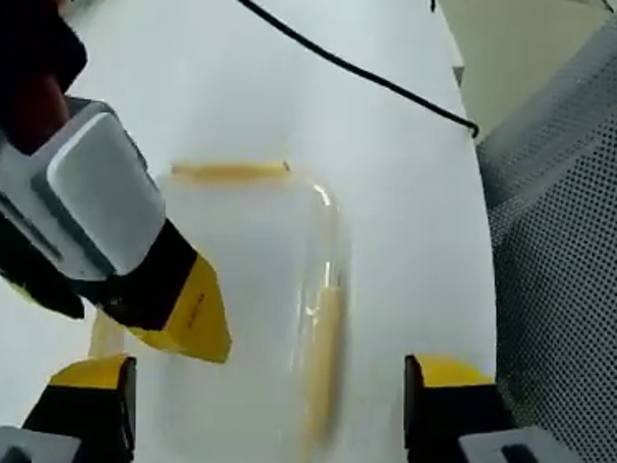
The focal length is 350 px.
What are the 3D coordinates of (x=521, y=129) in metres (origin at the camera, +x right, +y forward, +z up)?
(0.145, 0.197, 0.064)

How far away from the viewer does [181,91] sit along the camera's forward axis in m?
0.29

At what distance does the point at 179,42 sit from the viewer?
12.77 inches

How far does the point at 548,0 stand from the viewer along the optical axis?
138.8 cm

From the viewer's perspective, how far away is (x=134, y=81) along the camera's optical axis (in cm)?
31.4

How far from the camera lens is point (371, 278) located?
212 millimetres

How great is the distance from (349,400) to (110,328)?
6.86 inches

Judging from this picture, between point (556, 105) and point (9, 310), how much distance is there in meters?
0.47

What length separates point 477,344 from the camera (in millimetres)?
187

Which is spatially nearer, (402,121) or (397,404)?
(397,404)

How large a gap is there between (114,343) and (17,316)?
131 millimetres

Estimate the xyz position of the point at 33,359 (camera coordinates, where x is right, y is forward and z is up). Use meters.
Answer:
(-0.233, 0.220, -0.120)

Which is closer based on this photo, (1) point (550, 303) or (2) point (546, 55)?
(1) point (550, 303)

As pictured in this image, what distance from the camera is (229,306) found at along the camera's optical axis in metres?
0.22

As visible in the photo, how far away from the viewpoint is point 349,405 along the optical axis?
186 millimetres

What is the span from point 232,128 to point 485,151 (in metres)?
0.20

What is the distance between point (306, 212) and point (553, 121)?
175mm

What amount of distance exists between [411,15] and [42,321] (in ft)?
1.47

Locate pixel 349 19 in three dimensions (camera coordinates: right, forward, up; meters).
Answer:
(0.043, 0.296, 0.205)

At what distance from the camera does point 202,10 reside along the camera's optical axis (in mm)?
341

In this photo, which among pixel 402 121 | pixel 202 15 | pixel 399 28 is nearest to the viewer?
pixel 402 121

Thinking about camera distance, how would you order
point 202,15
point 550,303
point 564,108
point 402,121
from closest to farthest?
point 564,108 → point 550,303 → point 402,121 → point 202,15

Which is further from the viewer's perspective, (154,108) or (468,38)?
(468,38)
